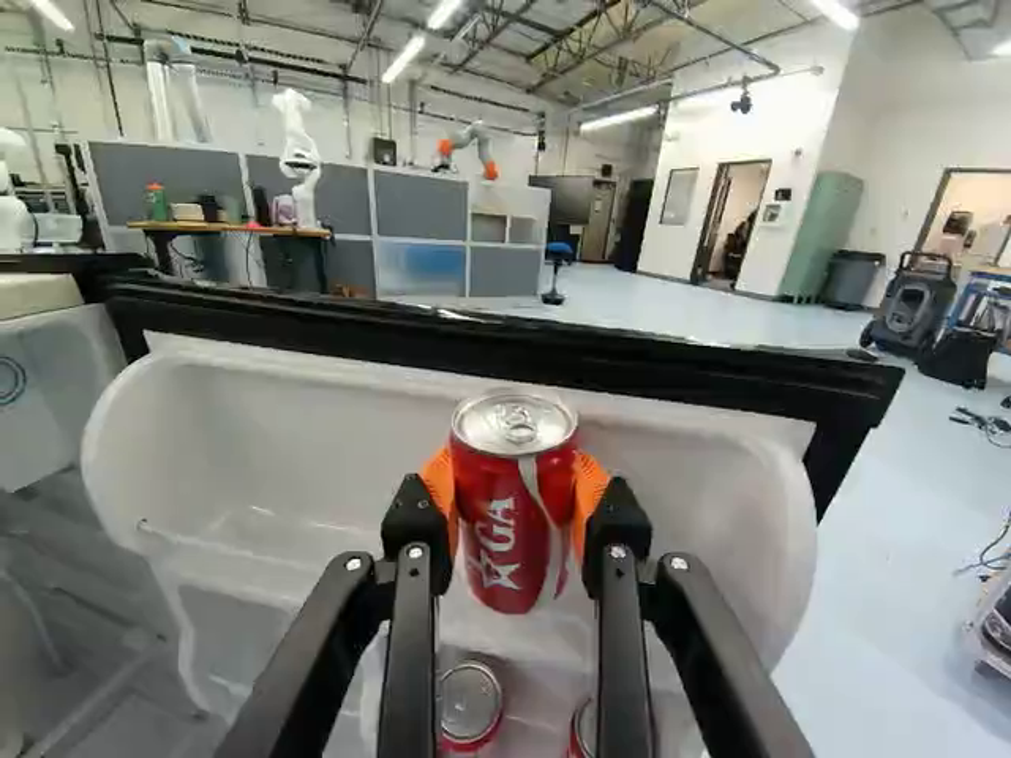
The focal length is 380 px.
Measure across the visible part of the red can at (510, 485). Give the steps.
Actual size: about 10.8 cm
Edge pixels: (504, 611), (516, 390)
Size in pixels = sqrt((516 - 504)^2 + (611 - 390)^2) = 221 px
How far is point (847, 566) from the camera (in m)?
1.152
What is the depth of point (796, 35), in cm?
562.7
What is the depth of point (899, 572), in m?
1.137
